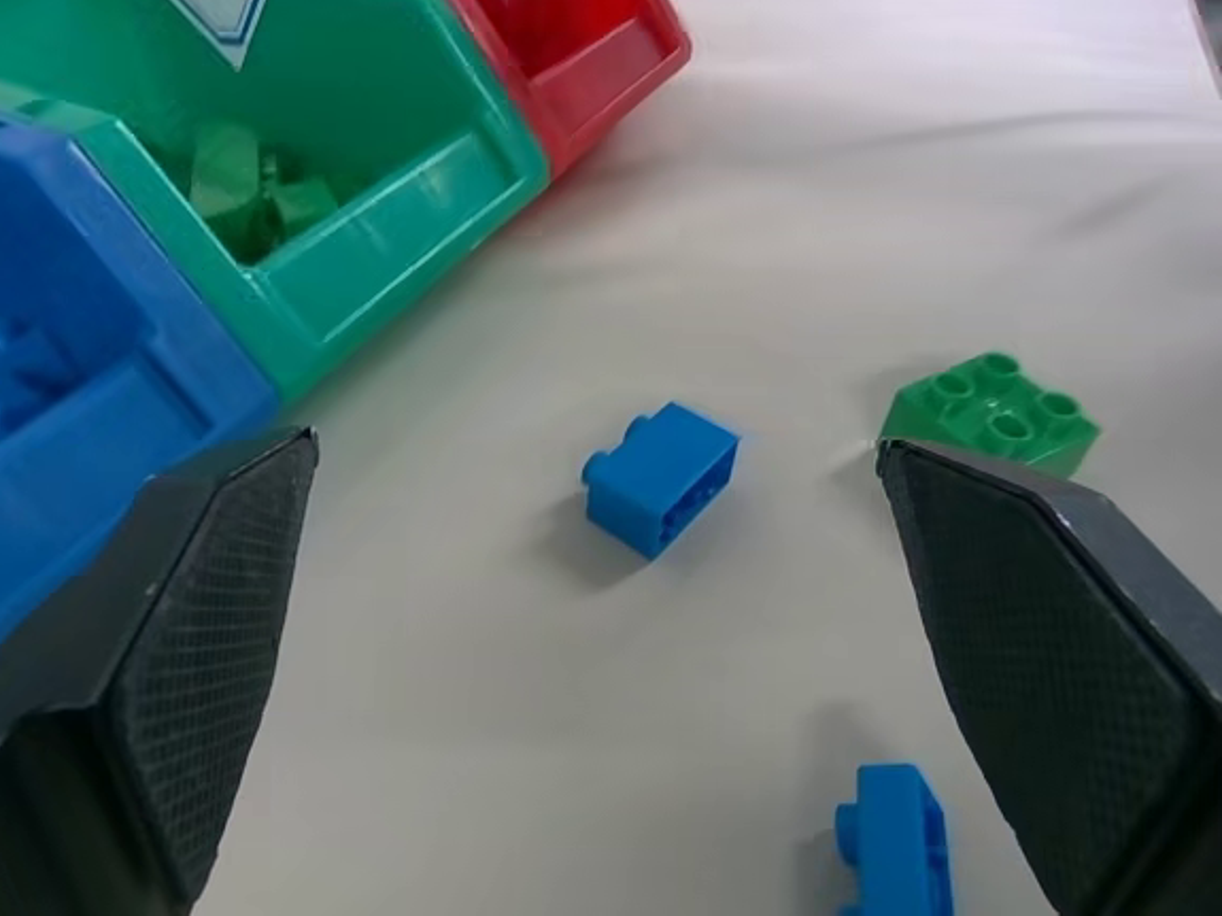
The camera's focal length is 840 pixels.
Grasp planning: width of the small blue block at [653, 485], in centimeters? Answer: 2.4 centimeters
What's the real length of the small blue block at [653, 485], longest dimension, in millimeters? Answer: 35 millimeters
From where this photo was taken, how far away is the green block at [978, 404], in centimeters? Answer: 19.5 centimeters
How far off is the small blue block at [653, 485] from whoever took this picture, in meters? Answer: 0.180 meters
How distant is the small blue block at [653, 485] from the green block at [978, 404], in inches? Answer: 3.2 inches
